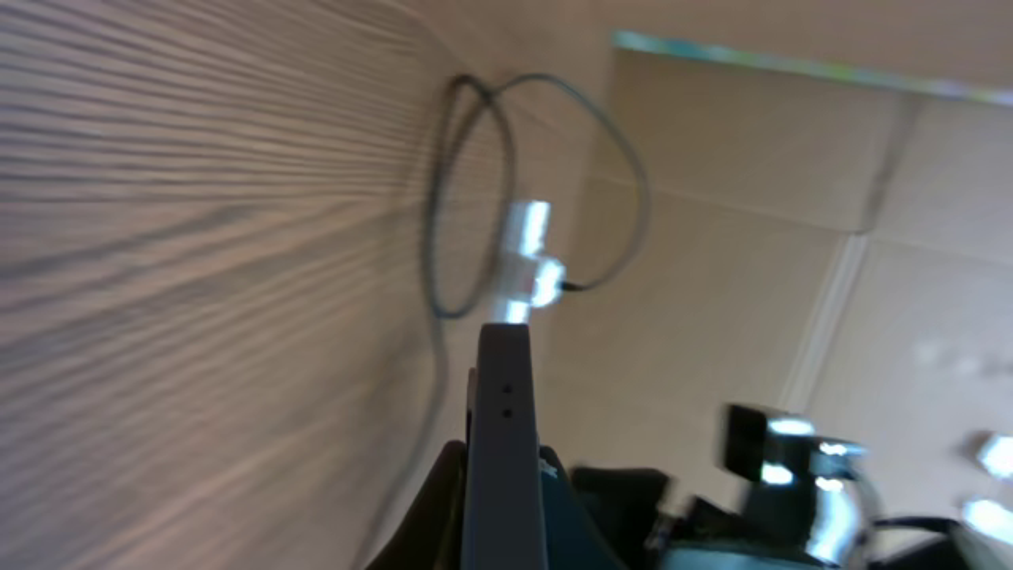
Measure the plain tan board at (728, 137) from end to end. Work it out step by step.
Real size ≈ 39.8 cm
Edges: (616, 119), (880, 162)
Size in the image = √((880 - 616)² + (162 - 119)²) = 267 px
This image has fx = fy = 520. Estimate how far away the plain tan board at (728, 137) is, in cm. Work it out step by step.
Distance = focal length · real size / size in the image = 520 · 39.8 / 267 = 77.5 cm
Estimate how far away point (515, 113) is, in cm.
46.7
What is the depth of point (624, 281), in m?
0.91
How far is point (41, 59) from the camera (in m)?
0.13
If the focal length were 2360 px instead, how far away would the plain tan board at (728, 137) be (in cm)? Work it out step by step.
Distance = focal length · real size / size in the image = 2360 · 39.8 / 267 = 351.8 cm
